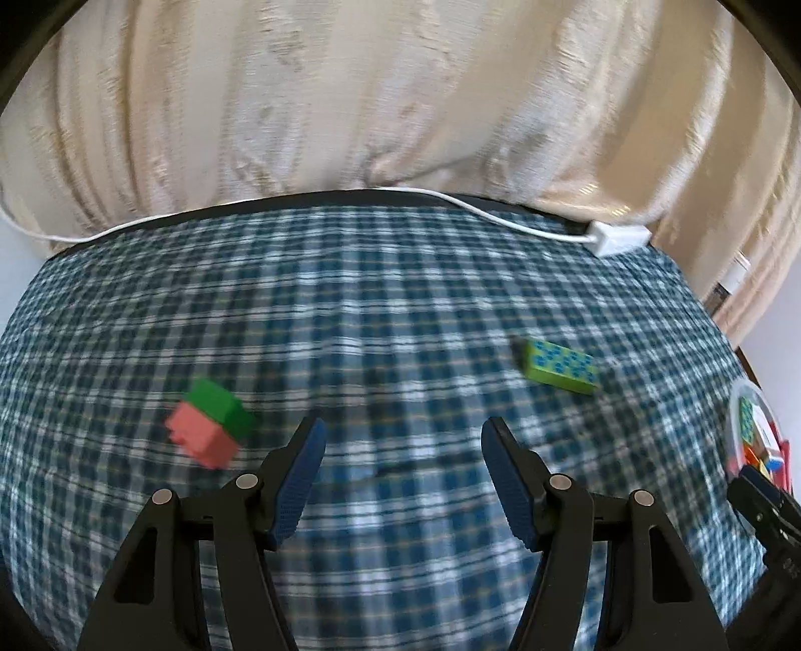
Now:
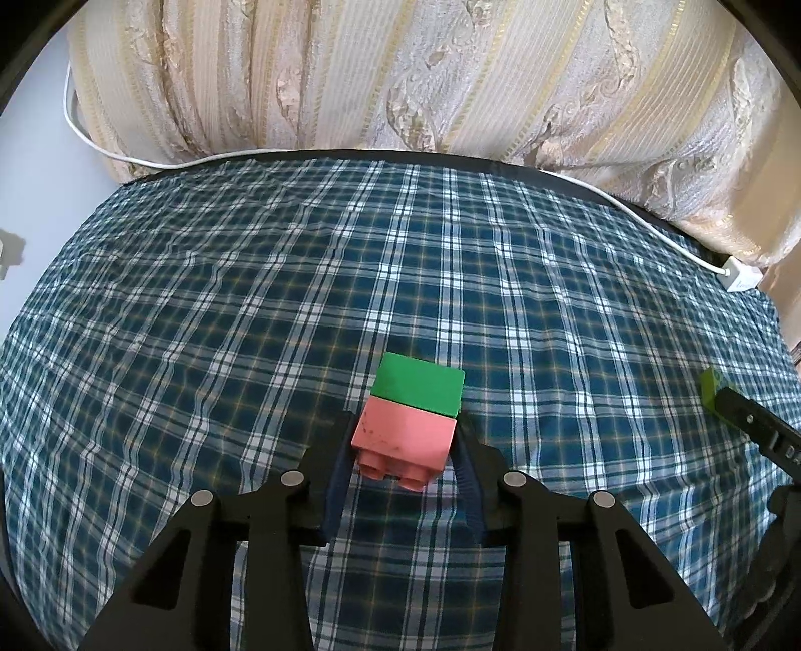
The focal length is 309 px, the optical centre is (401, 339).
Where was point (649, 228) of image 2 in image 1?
[489, 217]
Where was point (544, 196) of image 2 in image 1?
[370, 214]
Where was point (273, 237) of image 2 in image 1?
[148, 302]
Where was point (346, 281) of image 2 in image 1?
[189, 329]
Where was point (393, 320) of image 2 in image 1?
[213, 353]
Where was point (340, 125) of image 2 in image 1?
[202, 188]
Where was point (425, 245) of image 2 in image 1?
[245, 289]
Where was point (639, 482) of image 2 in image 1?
[416, 457]
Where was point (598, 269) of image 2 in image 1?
[405, 272]
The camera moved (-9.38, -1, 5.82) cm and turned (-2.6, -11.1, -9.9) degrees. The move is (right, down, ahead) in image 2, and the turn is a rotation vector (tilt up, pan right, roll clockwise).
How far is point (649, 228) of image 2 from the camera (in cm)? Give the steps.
Same point in image 1: (489, 217)
Lens distortion: too large to triangulate
Estimated depth ≈ 26.0 cm
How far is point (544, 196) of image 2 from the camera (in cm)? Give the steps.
Same point in image 1: (370, 214)
Lens distortion: too large to triangulate
Estimated depth ≈ 27.8 cm
